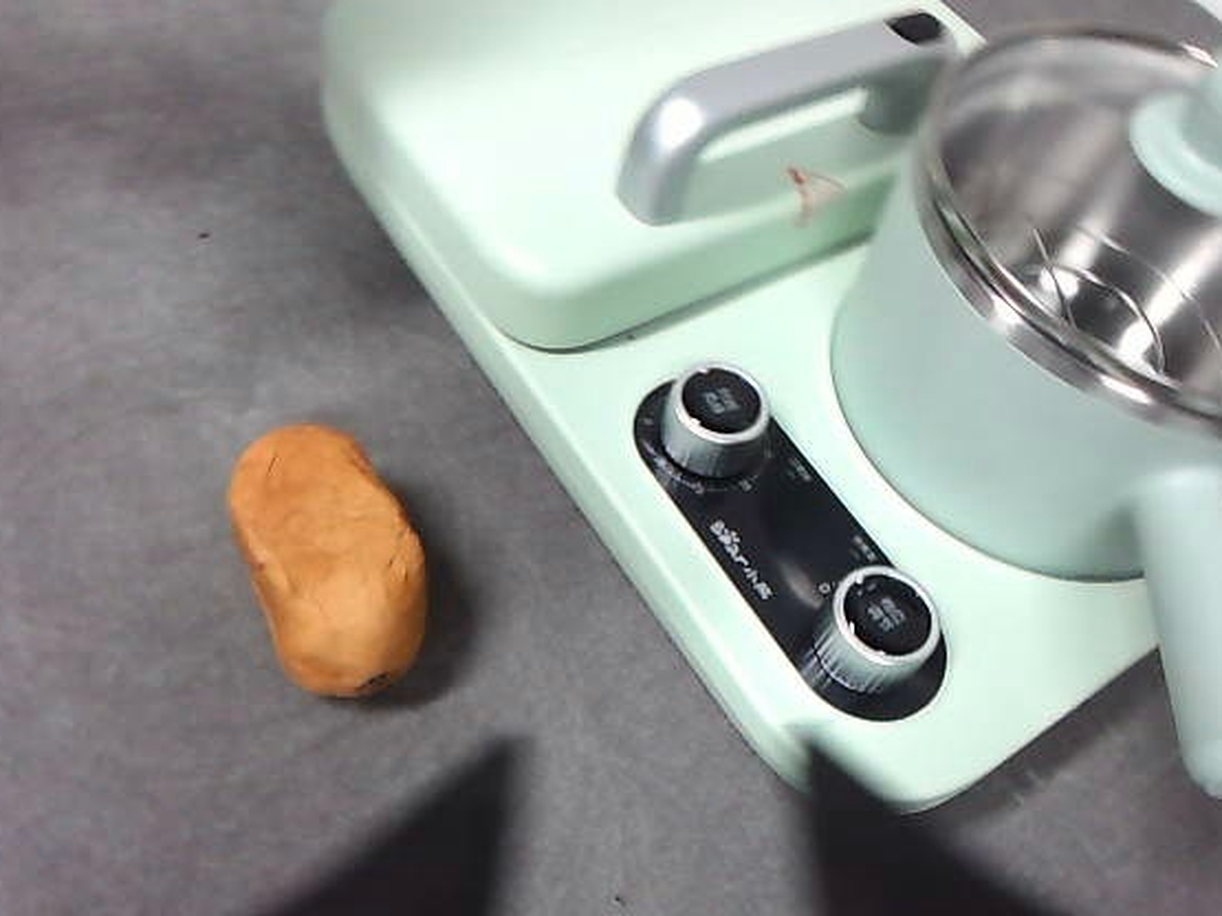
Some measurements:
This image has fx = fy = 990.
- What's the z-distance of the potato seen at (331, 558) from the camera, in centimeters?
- Maybe 30.1 cm.
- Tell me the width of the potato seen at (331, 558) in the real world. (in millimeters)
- I'd say 50 mm.
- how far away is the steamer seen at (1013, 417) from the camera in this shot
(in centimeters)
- 28.4 cm, roughly.
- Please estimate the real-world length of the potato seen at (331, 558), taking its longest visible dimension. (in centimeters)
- Roughly 9.1 cm.
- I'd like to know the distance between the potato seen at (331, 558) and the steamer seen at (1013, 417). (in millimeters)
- Somewhere around 205 mm.
